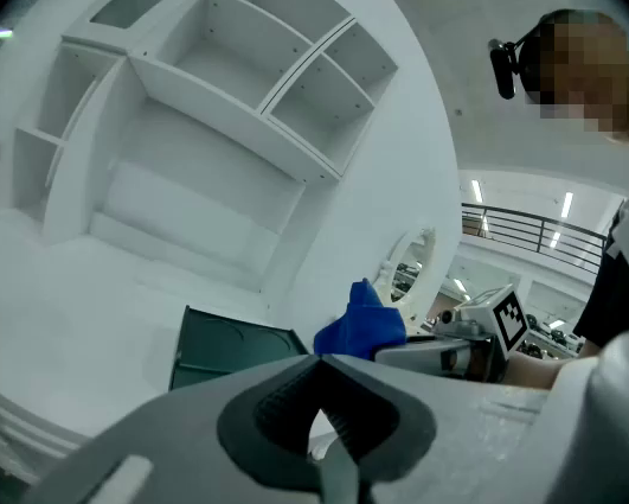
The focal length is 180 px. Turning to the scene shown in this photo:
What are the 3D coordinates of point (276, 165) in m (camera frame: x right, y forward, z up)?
(-0.145, 0.645, 0.333)

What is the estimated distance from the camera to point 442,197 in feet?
4.173

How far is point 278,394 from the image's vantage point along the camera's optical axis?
60mm

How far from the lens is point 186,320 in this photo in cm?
24.6

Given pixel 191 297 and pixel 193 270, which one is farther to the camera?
pixel 193 270

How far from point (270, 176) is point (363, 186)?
455 millimetres

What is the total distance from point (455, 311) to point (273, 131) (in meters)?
0.530

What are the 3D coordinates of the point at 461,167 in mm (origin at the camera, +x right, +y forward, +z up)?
(3228, 3112, 1922)

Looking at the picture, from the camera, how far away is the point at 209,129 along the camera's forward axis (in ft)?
1.704

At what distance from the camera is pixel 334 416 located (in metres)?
0.078

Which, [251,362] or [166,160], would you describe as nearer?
[251,362]

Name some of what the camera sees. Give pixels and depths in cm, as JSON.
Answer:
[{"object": "box", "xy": [226, 346], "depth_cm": 25.3}, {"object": "cloth", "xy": [361, 327], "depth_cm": 16.8}]

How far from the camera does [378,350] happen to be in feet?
0.515

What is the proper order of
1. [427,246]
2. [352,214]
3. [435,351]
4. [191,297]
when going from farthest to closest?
[427,246], [352,214], [191,297], [435,351]

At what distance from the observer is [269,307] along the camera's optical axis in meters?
0.576

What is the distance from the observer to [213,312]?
432 millimetres

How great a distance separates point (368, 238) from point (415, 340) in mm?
811

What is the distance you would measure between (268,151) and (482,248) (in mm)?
3727
